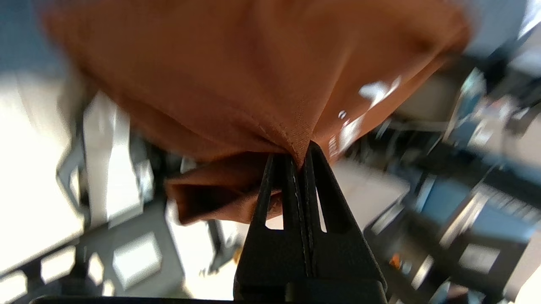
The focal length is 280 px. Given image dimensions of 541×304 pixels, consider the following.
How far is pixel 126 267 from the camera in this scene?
381 mm

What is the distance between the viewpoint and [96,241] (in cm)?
35.4

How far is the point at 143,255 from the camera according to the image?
0.393 metres

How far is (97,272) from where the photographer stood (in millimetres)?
361

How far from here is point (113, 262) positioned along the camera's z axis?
1.210 ft

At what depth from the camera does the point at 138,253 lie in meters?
0.387
